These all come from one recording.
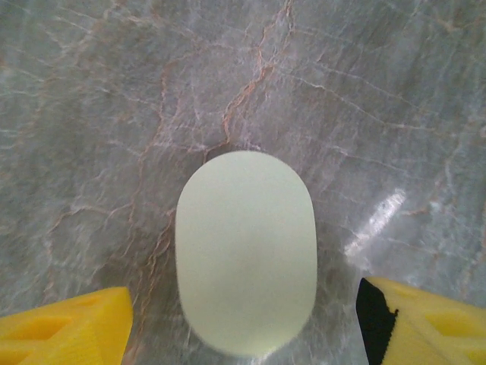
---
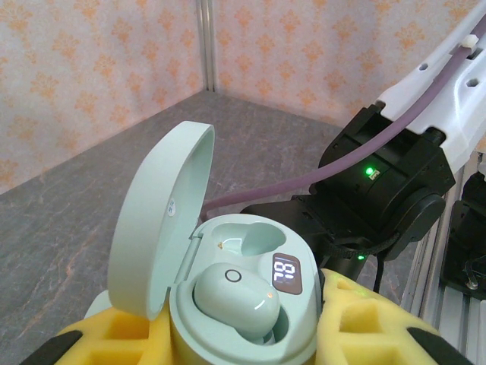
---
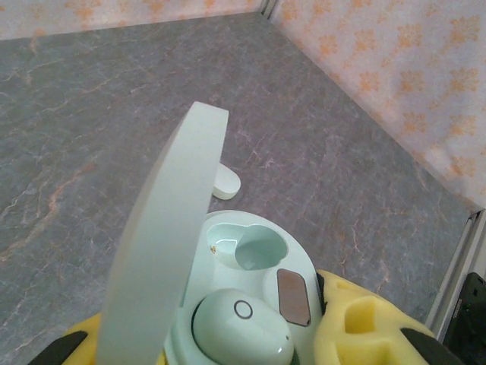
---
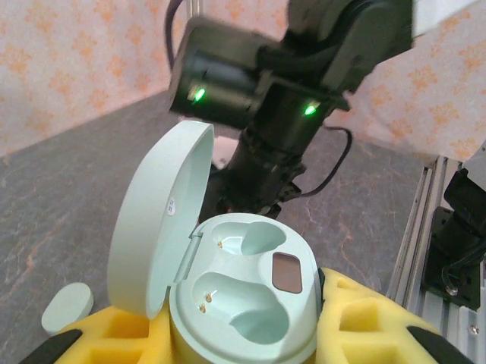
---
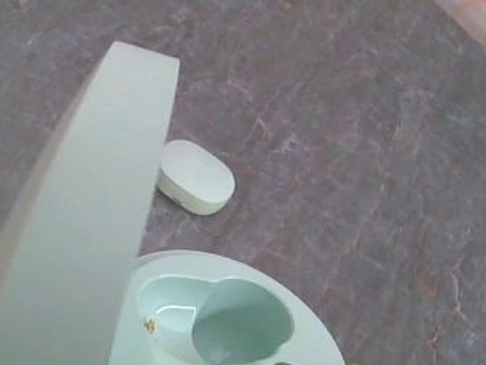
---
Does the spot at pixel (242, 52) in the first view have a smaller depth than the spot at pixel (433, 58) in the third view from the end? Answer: yes
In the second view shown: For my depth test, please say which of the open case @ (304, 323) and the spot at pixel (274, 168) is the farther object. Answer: the spot at pixel (274, 168)
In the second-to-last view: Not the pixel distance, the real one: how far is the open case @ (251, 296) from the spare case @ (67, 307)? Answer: ~33.9 centimetres
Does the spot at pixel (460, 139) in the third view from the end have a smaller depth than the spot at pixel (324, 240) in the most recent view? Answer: no
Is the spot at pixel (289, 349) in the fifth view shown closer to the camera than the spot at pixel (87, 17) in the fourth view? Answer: yes
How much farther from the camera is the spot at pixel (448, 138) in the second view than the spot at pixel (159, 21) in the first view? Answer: 7.7 centimetres
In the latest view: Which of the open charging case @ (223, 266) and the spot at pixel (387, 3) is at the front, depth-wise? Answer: the open charging case @ (223, 266)
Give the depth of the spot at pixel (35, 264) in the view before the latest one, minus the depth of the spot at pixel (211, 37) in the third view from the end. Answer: -23.5 centimetres
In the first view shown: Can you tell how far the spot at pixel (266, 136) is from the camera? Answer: ~10.8 centimetres
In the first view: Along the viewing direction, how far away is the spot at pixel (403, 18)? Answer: ~10.9 centimetres
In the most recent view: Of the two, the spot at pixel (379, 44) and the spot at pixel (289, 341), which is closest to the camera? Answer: the spot at pixel (289, 341)
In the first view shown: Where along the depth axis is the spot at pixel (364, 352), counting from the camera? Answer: ~11.3 centimetres
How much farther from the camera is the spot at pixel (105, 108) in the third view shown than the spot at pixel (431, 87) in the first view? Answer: 32.3 centimetres
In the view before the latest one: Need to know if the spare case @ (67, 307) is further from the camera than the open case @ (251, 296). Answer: yes
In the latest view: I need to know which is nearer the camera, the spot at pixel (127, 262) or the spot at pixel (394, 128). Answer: the spot at pixel (127, 262)
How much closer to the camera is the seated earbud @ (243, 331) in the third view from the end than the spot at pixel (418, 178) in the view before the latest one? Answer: 56.2 centimetres
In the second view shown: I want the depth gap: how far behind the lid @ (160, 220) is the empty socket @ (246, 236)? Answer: ~5.3 centimetres
